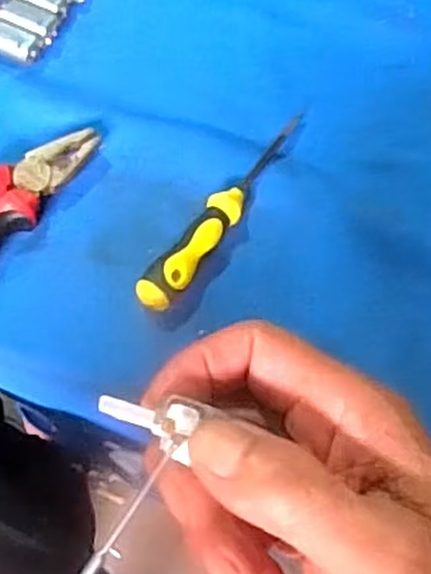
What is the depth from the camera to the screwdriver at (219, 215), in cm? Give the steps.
Edges: (303, 117), (143, 308)
Real size parallel to the image plane ≈ 14.1 cm
Apparent size = √((303 − 143)² + (308 − 117)²) = 249 px
Focal length ≈ 750 px
Depth = focal length × real size ÷ apparent size = 750 × 14.1 ÷ 249 = 42.5 cm
